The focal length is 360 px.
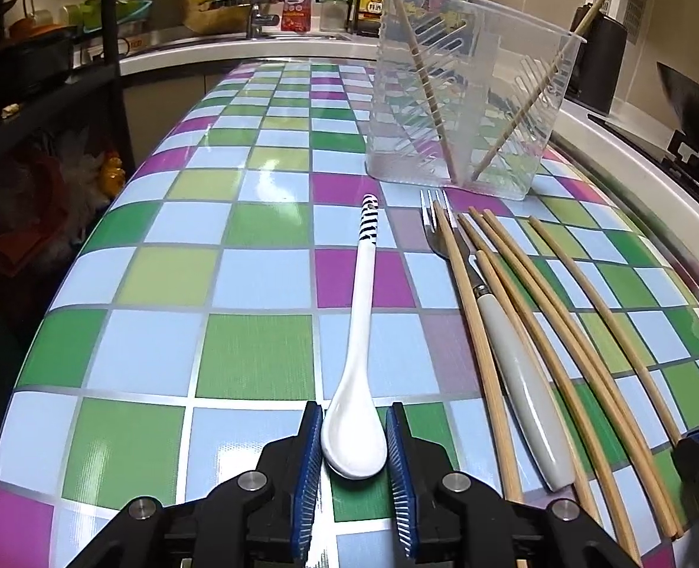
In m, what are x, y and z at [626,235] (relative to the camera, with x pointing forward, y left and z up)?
(0.267, -0.258, 0.054)

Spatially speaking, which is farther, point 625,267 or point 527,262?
point 625,267

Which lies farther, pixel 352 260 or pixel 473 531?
pixel 352 260

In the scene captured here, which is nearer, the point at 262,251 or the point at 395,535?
the point at 395,535

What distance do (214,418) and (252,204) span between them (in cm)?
14.7

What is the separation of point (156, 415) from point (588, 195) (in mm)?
407

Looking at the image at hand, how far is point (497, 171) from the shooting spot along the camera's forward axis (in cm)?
26.8

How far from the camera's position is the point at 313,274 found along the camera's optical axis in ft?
0.604

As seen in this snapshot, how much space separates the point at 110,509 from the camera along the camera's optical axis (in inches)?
3.36

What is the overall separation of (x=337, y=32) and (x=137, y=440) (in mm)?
1352

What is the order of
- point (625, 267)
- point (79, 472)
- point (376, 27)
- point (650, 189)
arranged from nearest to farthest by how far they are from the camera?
1. point (79, 472)
2. point (625, 267)
3. point (650, 189)
4. point (376, 27)

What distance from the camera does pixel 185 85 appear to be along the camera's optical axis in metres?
0.703

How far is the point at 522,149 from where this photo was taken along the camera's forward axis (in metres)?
0.255

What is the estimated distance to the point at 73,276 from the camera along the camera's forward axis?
0.163 m

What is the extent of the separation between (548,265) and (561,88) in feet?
0.476

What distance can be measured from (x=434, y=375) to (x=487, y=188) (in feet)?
0.628

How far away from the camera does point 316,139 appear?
322 mm

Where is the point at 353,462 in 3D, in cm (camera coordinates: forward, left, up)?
(10.7, -0.1, -5.7)

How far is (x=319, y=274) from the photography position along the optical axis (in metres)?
0.185

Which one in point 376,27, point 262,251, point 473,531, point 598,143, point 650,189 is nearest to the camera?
point 473,531

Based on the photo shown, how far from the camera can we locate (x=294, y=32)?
1038mm

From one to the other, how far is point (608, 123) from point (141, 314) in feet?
2.302

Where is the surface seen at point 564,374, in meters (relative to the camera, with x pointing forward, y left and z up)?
(0.143, -0.100, -0.040)
